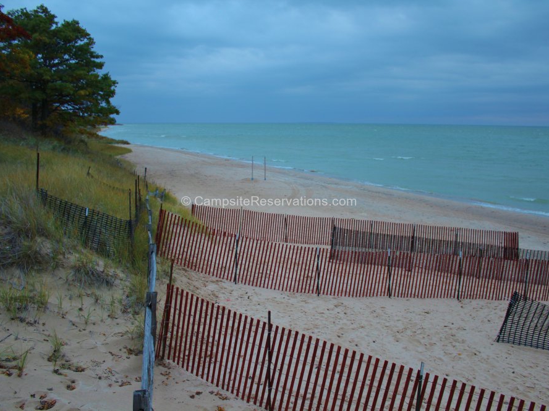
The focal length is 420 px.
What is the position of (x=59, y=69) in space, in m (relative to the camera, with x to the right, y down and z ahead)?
(-12.30, -7.80, 24.41)

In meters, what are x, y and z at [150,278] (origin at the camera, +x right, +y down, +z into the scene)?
(-1.69, 1.00, 5.82)

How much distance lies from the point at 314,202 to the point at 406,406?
2190 centimetres

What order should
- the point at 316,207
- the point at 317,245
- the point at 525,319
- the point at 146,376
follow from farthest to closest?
the point at 316,207 → the point at 317,245 → the point at 525,319 → the point at 146,376

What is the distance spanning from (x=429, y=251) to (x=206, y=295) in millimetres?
8789

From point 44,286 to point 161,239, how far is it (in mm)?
3945

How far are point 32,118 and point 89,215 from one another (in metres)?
21.6

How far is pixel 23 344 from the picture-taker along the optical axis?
505 centimetres

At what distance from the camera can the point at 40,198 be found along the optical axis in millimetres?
8354

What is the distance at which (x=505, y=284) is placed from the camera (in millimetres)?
11399

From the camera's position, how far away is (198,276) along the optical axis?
9677mm

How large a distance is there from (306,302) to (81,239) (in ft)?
15.7

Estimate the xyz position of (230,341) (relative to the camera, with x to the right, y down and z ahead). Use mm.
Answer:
(-585, 1806, 5625)

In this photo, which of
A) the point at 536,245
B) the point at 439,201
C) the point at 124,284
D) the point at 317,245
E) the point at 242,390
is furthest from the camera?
the point at 439,201

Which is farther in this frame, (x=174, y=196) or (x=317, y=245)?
(x=174, y=196)

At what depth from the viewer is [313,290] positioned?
33.4 feet

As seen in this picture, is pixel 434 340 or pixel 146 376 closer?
pixel 146 376

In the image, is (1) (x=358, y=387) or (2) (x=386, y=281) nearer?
(1) (x=358, y=387)

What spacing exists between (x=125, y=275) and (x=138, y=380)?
8.40 ft

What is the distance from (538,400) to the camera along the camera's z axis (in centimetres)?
629

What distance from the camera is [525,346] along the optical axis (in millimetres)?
8237

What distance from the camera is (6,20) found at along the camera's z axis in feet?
53.8

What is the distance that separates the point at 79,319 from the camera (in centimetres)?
590
